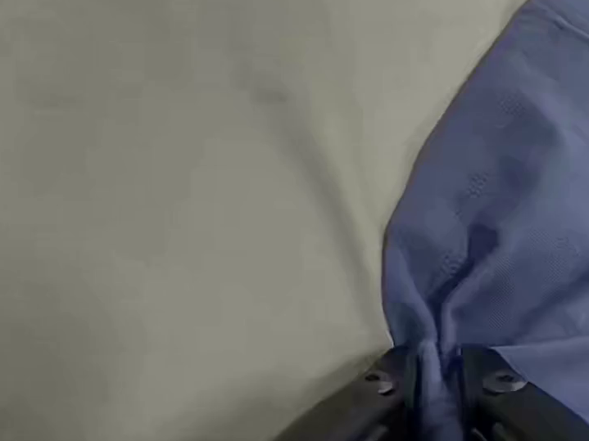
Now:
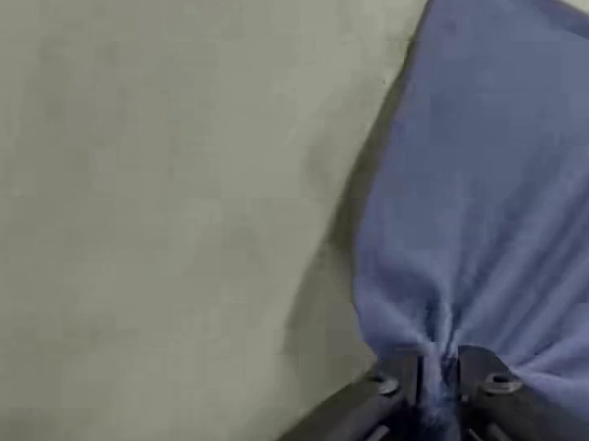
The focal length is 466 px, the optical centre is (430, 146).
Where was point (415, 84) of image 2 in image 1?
moved
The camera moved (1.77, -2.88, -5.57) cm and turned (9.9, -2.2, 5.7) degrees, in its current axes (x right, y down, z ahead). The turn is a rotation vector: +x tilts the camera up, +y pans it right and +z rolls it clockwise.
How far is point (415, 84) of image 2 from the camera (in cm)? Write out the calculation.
In image 1: it moved, so can't triangulate
Depth ≈ 28.0 cm
